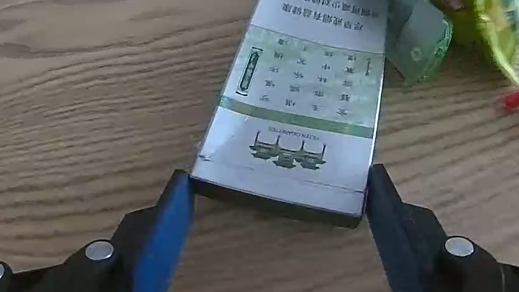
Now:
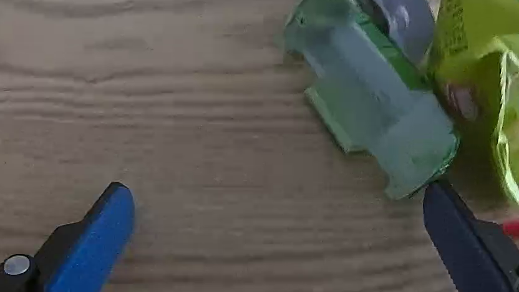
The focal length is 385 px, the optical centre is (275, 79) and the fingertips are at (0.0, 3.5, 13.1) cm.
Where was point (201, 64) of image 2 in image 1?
[234, 15]
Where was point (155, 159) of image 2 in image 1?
[210, 90]
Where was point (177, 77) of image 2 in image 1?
[216, 27]
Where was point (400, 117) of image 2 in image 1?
[405, 23]
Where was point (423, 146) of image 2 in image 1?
[424, 33]
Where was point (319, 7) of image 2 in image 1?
out of view
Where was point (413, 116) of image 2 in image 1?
[412, 17]
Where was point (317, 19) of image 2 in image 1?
out of view
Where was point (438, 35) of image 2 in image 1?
out of view
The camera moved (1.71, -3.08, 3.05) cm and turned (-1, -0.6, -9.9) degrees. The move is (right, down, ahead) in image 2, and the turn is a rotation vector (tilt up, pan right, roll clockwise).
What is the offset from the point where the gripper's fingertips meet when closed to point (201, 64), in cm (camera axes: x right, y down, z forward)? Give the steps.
Same point in image 1: (234, 15)
Lens distortion: small
With the camera's turn undone = (234, 15) rotated by (1, 0.6, 9.9) degrees = (250, 2)
Parallax in y = 2 - 64 = -62 px
Pixels from centre = 2 - 79 = -77 px
Depth = (focal length * move down - pixels from centre * move ahead) / parallax = (385 * (-3.08) - (-77) * 3.05) / (-62) = (-1185.8 - (-234.85)) / (-62) = -950.95 / (-62) = 15.3 cm
Right of the camera = (x - centre x) * depth / focal length = (201 - 275) * 15.3 / 385 = -2.9 cm
Down from the camera = (y - centre y) * depth / focal length = (64 - 79) * 15.3 / 385 = -0.6 cm
From the fingertips = (right, down, depth) - fingertips = (-2.9, -0.6, 15.3) - (0.0, 3.5, 13.1) = (-2.9, -4.1, 2.2) cm
Between the fingers? no
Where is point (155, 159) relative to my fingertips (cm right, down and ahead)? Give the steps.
Same point in image 1: (210, 90)
Lens distortion: small
With the camera's turn undone = (210, 90) rotated by (1, 0.6, 9.9) degrees = (214, 72)
Parallax in y = 72 - 159 = -87 px
Pixels from centre = 72 - 79 = -7 px
Depth = (focal length * move down - pixels from centre * move ahead) / parallax = (385 * (-3.08) - (-7) * 3.05) / (-87) = (-1185.8 - (-21.35)) / (-87) = -1164.45 / (-87) = 13.4 cm
Right of the camera ~ -4.4 cm
Down from the camera ~ 2.9 cm
From the fingertips = (right, down, depth) - fingertips = (-4.4, 2.9, 13.4) - (0.0, 3.5, 13.1) = (-4.4, -0.6, 0.3) cm
Between the fingers? maybe
